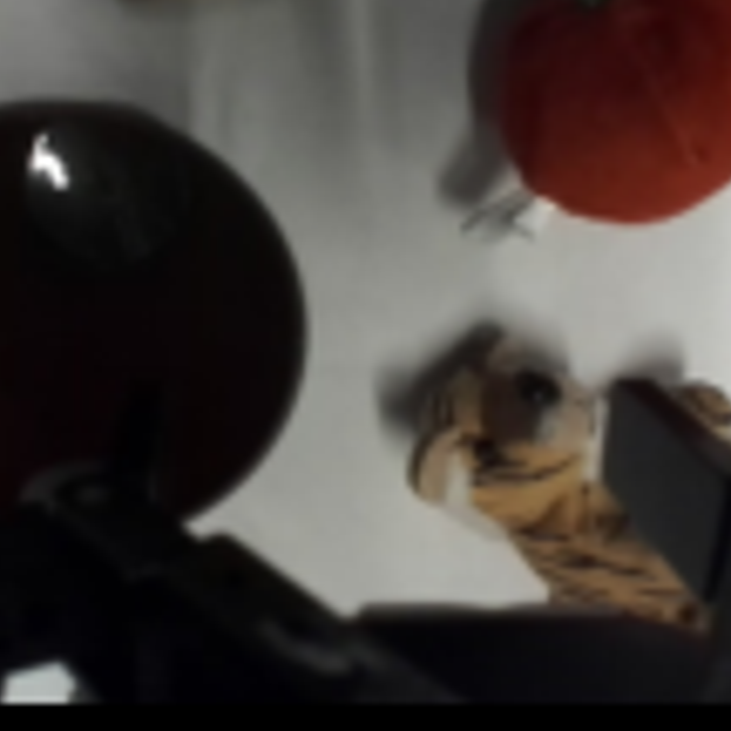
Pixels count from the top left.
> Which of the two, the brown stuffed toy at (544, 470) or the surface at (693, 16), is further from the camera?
The brown stuffed toy at (544, 470).
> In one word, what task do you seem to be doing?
Grasping
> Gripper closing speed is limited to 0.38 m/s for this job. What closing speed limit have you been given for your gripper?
My gripper closing speed is limited to 0.38 m/s.
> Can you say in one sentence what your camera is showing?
A dark gripper is close to a tiger-striped, toy-like object on a pale surface, with a rounded red object and a large, dark, shiny round shape also in view.
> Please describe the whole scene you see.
The view is dim and blurry, looking onto a pale surface. A large, dark, glossy round shape fills the left side, and a rounded red object is at the top right. Below the red object is an orange-brown thing with black stripes that looks like a toy tiger, partly covered by dark gripper parts along the bottom and right.
